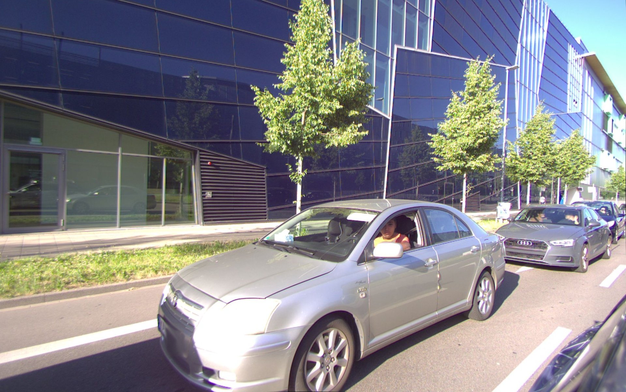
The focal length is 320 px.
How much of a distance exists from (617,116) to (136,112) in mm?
91418

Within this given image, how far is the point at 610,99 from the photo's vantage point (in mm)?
63885

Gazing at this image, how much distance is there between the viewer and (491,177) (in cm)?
2790

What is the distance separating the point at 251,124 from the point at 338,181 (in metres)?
5.33

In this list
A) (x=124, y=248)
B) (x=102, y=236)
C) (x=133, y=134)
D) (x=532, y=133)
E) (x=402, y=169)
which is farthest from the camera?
(x=532, y=133)

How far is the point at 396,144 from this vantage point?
62.0 ft

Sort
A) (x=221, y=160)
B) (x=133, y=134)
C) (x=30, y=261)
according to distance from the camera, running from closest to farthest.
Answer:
(x=30, y=261) → (x=133, y=134) → (x=221, y=160)

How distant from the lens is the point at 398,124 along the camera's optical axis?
19.0m

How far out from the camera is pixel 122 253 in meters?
6.76

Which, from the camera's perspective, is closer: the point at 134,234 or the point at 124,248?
the point at 124,248

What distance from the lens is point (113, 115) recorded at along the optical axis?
9.75 m

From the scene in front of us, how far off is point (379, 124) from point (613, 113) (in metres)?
76.9

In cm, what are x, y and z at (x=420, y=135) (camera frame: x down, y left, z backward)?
(-347, -713, -2063)

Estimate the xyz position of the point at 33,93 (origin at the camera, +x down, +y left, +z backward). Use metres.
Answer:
(-2.50, 7.27, -8.56)

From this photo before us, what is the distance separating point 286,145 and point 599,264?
794 cm

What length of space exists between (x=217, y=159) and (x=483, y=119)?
38.0 feet

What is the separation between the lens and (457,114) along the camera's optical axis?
1553 cm

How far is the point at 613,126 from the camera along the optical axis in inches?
2610

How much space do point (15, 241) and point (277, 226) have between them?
296 inches

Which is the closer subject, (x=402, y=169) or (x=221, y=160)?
(x=221, y=160)

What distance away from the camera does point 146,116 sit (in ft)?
33.9

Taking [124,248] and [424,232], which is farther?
[124,248]

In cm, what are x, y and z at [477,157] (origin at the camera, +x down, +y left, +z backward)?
(-156, -784, -1502)
